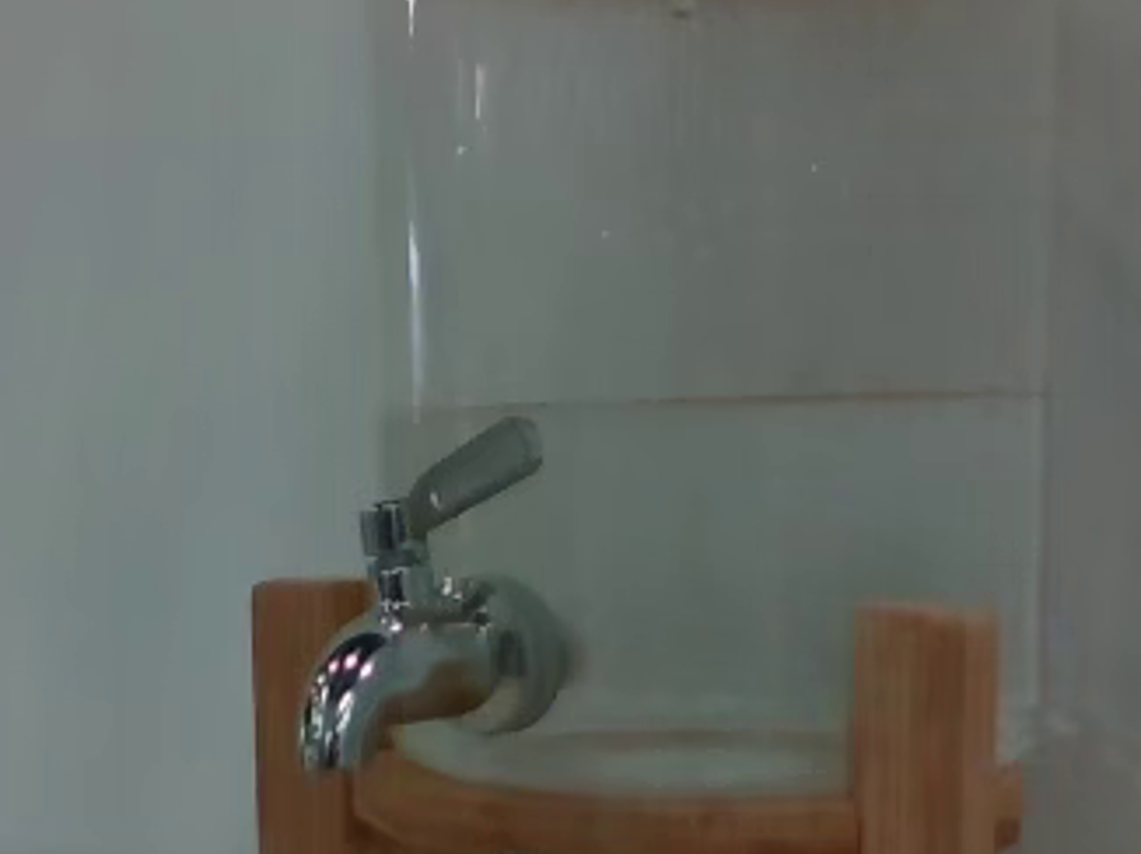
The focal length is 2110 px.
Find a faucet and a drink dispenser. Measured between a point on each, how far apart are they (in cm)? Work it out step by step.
Faucet: pixel (470, 649), depth ≈ 43.0 cm
Drink dispenser: pixel (712, 61), depth ≈ 42.1 cm
Difference in the image plane ≈ 12.6 cm
Depth difference = 43.0 − 42.1 = 0.9 cm
Distance = √(difference in the image plane² + depth difference²) = √(12.6² + 0.9²) = 12.6 cm
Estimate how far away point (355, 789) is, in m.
0.479
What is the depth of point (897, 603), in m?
0.418
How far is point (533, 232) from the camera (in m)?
0.433
